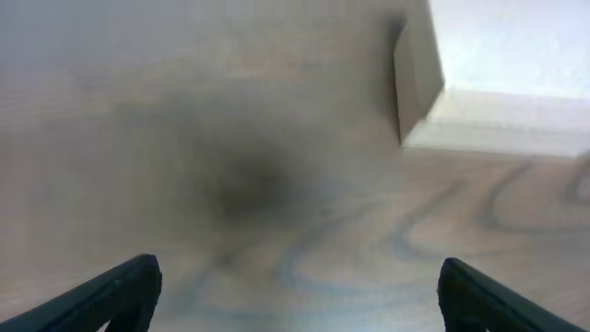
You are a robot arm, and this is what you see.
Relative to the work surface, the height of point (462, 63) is 0.108 meters.
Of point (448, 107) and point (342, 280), point (342, 280) is lower.
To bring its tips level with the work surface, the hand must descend 0.185 meters.
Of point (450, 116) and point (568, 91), point (450, 116) is lower.
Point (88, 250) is 0.000 meters above the work surface.
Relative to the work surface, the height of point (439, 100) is 0.094 meters.
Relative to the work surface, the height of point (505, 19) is 0.108 meters.
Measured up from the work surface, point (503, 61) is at 0.108 meters.
